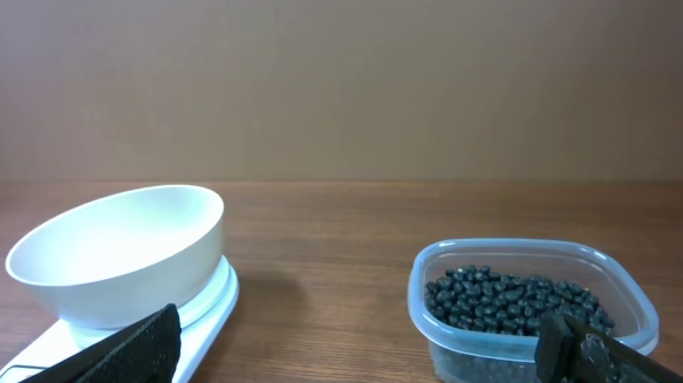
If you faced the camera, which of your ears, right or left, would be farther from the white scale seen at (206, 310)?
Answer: left
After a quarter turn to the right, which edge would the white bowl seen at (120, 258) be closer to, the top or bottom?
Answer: top
